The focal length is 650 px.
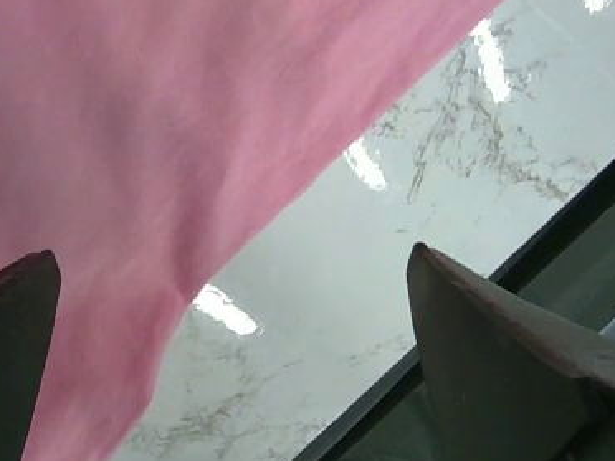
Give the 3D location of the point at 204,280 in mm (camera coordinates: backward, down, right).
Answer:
(-214, 16, -34)

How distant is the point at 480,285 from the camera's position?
123mm

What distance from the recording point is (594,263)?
0.376 metres

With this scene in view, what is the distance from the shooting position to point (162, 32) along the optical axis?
155mm

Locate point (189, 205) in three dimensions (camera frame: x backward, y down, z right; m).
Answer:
(-0.192, -0.007, -0.036)

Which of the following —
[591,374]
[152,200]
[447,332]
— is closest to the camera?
[591,374]

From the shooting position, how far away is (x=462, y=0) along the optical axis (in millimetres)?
207

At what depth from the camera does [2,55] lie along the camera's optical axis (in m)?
0.136

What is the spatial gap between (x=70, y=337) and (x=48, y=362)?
1.0 cm

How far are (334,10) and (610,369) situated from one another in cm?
12.8

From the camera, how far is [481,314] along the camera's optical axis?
0.361 ft

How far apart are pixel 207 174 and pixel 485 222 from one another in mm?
151

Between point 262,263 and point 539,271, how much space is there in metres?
0.184

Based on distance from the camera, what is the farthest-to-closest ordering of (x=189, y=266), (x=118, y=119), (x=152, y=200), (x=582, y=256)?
(x=582, y=256) → (x=189, y=266) → (x=152, y=200) → (x=118, y=119)

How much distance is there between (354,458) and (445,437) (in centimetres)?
23.3

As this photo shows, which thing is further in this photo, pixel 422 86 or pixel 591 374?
pixel 422 86

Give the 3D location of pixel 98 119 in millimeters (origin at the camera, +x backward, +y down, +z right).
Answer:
(-159, -28, -53)

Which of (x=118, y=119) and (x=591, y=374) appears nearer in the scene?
(x=591, y=374)

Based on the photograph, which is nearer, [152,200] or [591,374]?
[591,374]

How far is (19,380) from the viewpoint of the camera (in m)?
0.120

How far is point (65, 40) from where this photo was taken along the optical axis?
142 millimetres

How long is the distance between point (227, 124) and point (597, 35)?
0.166 metres

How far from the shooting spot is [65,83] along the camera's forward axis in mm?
148
